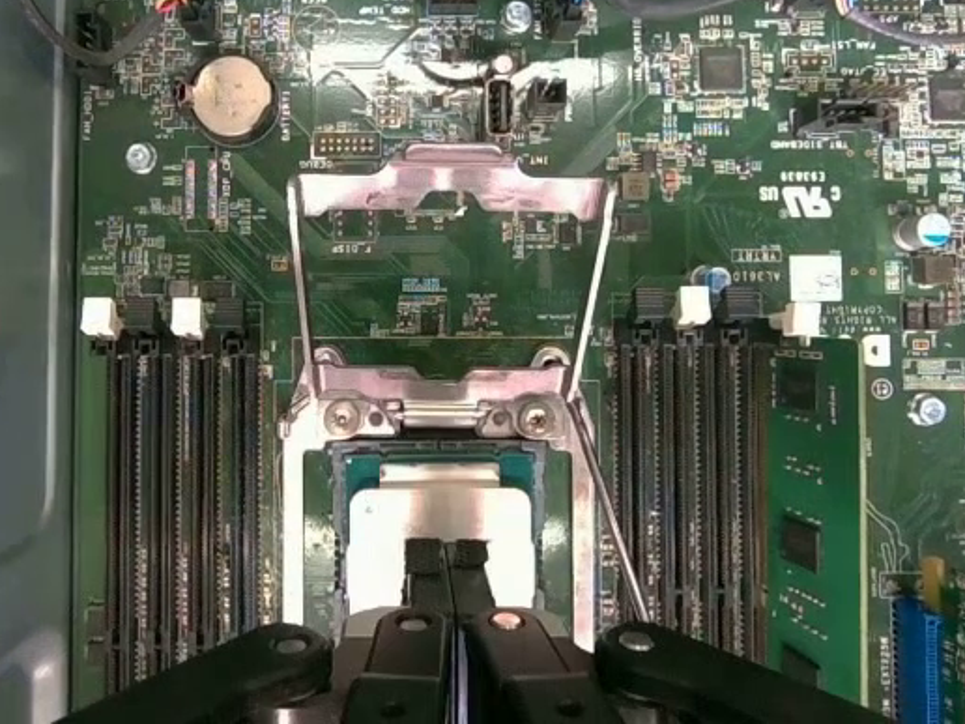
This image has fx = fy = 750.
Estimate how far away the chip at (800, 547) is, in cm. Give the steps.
Actual size ≈ 1.0 cm
Edge pixels: (800, 519), (800, 565)
Size in the image = 565 − 519 = 46 px
Distance = focal length × actual size / size in the image = 750 × 1.0 / 46 = 16.3 cm
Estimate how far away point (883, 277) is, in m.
0.183
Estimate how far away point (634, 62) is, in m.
0.186
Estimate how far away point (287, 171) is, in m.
0.185
